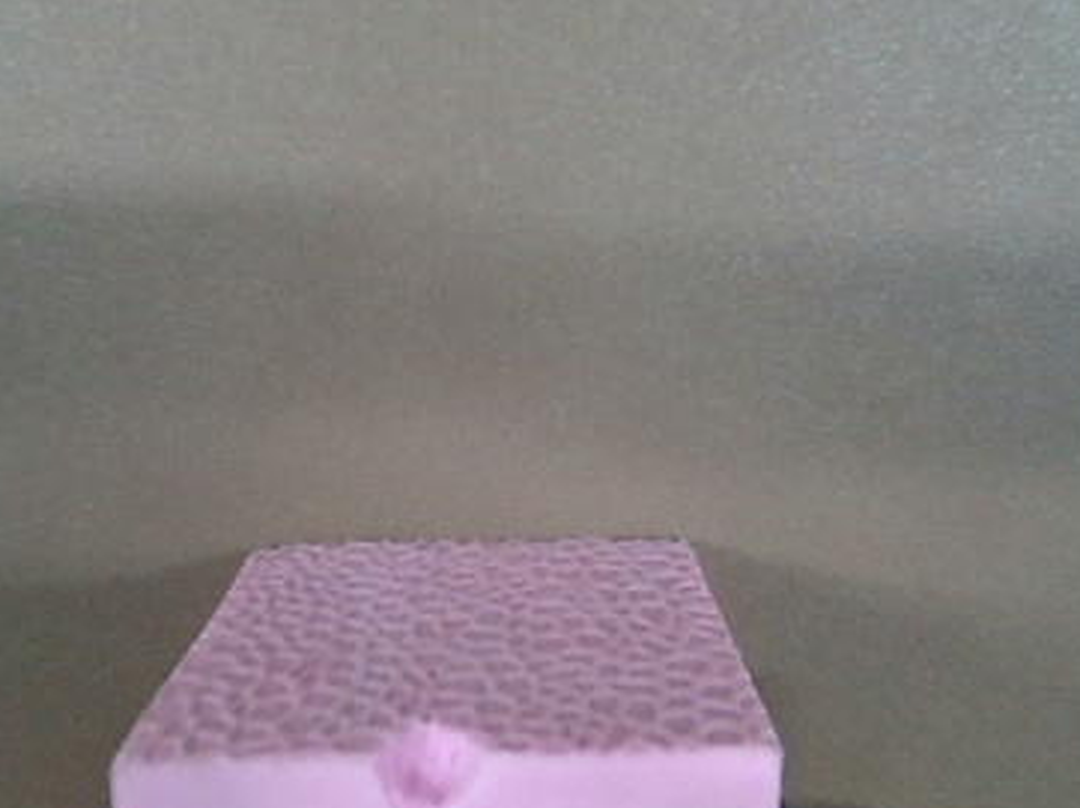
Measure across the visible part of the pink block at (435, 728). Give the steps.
True size ≈ 5.8 cm
Opposite edges: (135, 728), (771, 728)
Size in pixels = 771 - 135 = 636 px
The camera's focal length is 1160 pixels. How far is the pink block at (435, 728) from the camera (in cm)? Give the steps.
Depth = focal length * true size / size in pixels = 1160 * 5.8 / 636 = 10.6 cm
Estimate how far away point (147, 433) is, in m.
0.155
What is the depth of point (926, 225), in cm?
15.6
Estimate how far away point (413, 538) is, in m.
0.159
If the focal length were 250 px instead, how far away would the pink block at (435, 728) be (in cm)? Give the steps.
Depth = focal length * true size / size in pixels = 250 * 5.8 / 636 = 2.3 cm
